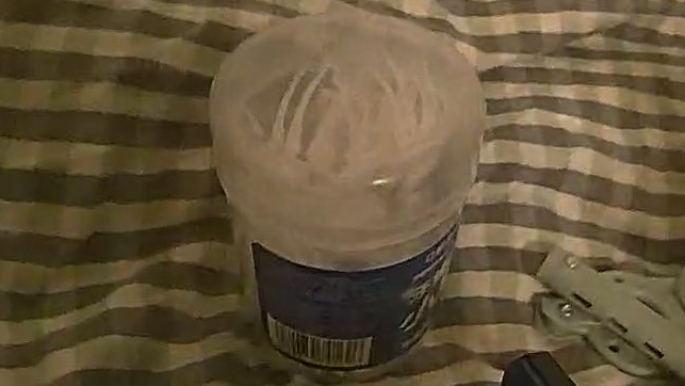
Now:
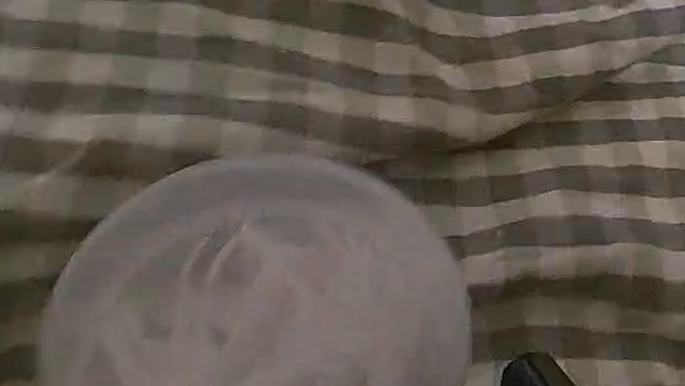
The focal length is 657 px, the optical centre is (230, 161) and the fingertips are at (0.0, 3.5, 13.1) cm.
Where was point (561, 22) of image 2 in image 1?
out of view
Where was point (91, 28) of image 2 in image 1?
out of view
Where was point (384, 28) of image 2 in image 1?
out of view
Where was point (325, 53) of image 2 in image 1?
out of view
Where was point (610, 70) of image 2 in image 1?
[577, 34]
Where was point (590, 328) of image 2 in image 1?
[558, 213]
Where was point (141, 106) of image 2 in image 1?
[240, 5]
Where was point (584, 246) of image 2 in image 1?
[552, 146]
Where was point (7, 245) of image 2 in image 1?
[142, 87]
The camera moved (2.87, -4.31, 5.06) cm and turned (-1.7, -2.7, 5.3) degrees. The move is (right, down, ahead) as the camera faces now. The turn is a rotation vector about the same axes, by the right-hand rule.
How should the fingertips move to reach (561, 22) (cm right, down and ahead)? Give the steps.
Match in image 1: out of view, so can't triangulate
Estimated depth ~ 18.2 cm
Right of the camera ~ 10.3 cm
Down from the camera ~ -4.3 cm
From the fingertips = (right, down, depth) - fingertips = (10.3, -4.3, 18.2) - (0.0, 3.5, 13.1) = (10.3, -7.8, 5.1) cm
Would the fingertips close on that exact spot? no
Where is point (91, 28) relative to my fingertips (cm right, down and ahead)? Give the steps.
Match in image 1: out of view, so can't triangulate
Estimated depth ~ 16.1 cm
Right of the camera ~ -3.5 cm
Down from the camera ~ -3.4 cm
From the fingertips = (right, down, depth) - fingertips = (-3.5, -3.4, 16.1) - (0.0, 3.5, 13.1) = (-3.5, -6.9, 3.0) cm
Would the fingertips close on that exact spot? no
